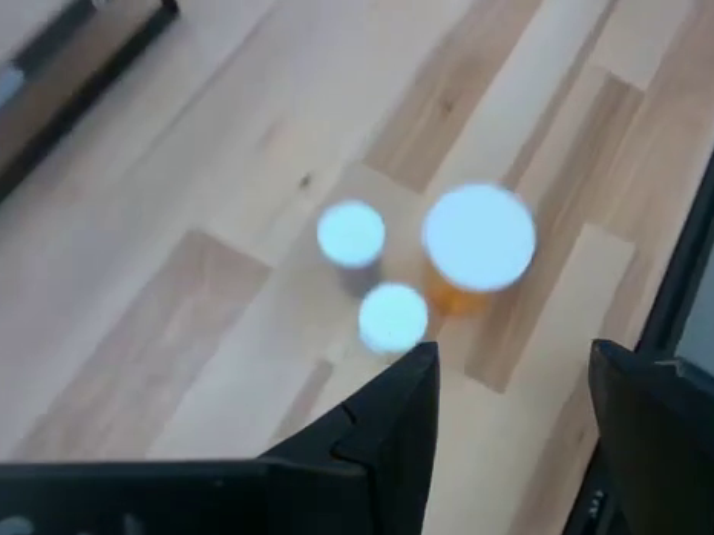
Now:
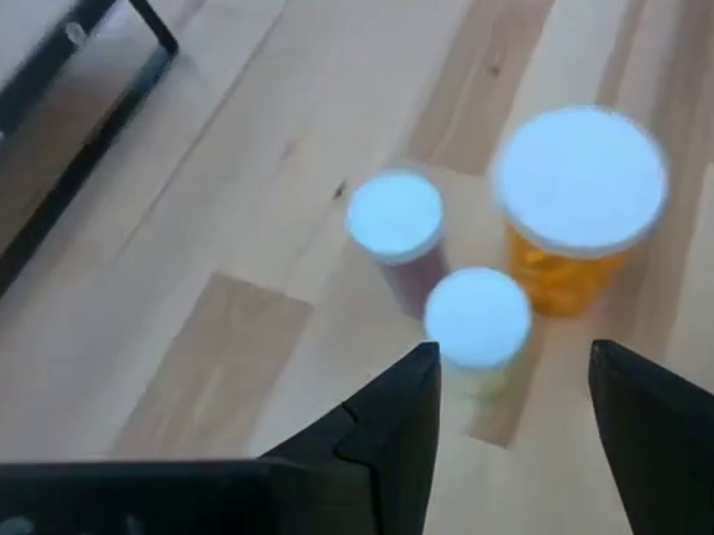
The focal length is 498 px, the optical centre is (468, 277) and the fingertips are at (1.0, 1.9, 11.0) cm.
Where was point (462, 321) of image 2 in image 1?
[385, 322]
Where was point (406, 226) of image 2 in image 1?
[357, 246]
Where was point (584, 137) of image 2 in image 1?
[488, 213]
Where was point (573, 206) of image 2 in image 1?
[470, 259]
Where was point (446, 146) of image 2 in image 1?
[398, 162]
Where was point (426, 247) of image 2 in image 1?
[368, 262]
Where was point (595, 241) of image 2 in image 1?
[478, 285]
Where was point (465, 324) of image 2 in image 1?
[386, 325]
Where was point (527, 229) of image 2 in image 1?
[437, 269]
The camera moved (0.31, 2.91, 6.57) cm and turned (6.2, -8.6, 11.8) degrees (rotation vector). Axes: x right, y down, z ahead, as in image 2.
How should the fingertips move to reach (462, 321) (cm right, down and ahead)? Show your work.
In image 1: (385, 322)
Lens distortion: small
With the camera's turn undone = (385, 322) rotated by (-6.2, 8.6, -11.8) degrees = (476, 384)
Parallax in y = 384 - 321 = 63 px
Pixels from centre = 384 - 277 = 107 px
Depth = (focal length × move down - pixels from centre × move ahead) / parallax = (498 × 2.91 - 107 × 6.57) / 63 = (1449.18 - 702.99) / 63 = 746.19 / 63 = 11.8 cm
Right of the camera = (x - centre x) × depth / focal length = (462 - 468) × 11.8 / 498 = -0.1 cm
Down from the camera = (y - centre y) × depth / focal length = (321 - 277) × 11.8 / 498 = 1.0 cm
From the fingertips = (right, down, depth) - fingertips = (-0.1, 1.0, 11.8) - (1.0, 1.9, 11.0) = (-1.1, -0.9, 0.8) cm
Between the fingers? maybe
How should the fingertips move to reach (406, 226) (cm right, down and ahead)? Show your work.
In image 1: (357, 246)
Lens distortion: small
With the camera's turn undone = (357, 246) rotated by (-6.2, 8.6, -11.8) degrees = (435, 315)
Parallax in y = 315 - 226 = 89 px
Pixels from centre = 315 - 277 = 38 px
Depth = (focal length × move down - pixels from centre × move ahead) / parallax = (498 × 2.91 - 38 × 6.57) / 89 = (1449.18 - 249.66) / 89 = 1199.52 / 89 = 13.5 cm
Right of the camera = (x - centre x) × depth / focal length = (406 - 468) × 13.5 / 498 = -1.7 cm
Down from the camera = (y - centre y) × depth / focal length = (226 - 277) × 13.5 / 498 = -1.4 cm
From the fingertips = (right, down, depth) - fingertips = (-1.7, -1.4, 13.5) - (1.0, 1.9, 11.0) = (-2.7, -3.3, 2.5) cm
Between the fingers? no
